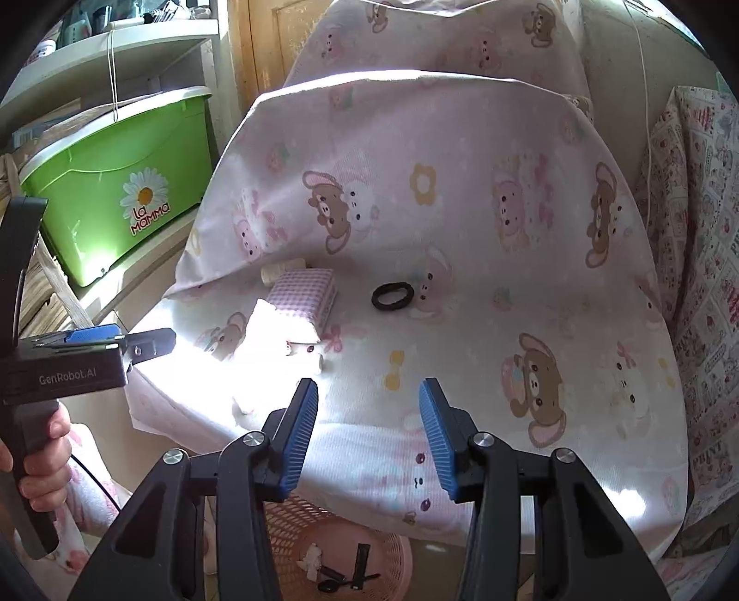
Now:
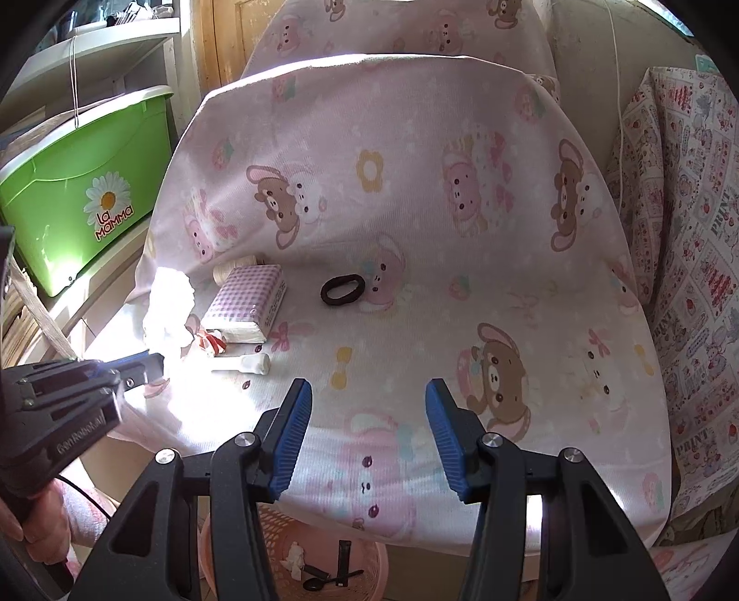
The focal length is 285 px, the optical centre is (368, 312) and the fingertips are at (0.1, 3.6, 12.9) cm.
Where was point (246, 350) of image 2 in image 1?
[298, 350]
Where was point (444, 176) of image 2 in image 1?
[492, 193]
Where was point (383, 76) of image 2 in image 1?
[439, 94]
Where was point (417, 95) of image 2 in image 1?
[470, 115]
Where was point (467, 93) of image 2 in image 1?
[516, 116]
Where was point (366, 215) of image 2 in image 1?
[418, 226]
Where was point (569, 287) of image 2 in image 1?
[601, 302]
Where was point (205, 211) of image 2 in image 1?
[257, 212]
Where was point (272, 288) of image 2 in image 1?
[326, 291]
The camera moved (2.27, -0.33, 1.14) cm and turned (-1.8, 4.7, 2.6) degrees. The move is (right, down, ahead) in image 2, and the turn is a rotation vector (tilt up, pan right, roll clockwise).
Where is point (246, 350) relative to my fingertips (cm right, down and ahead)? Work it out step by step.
Match in image 1: (298, 350)
Lens distortion: too large to triangulate
Depth by eye ≈ 20.9 cm
Right of the camera ≈ -9.7 cm
Down from the camera ≈ 3.1 cm
From the fingertips = (right, down, depth) - fingertips = (-9.7, 3.1, 20.9) - (0.1, 3.6, 12.9) = (-9.8, -0.5, 8.0) cm
Between the fingers? no
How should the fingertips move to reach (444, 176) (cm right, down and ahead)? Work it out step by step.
Match in image 1: (492, 193)
Lens distortion: too large to triangulate
Depth by eye ≈ 20.2 cm
Right of the camera ≈ 6.0 cm
Down from the camera ≈ -10.8 cm
From the fingertips = (right, down, depth) - fingertips = (6.0, -10.8, 20.2) - (0.1, 3.6, 12.9) = (5.9, -14.4, 7.3) cm
Between the fingers? no
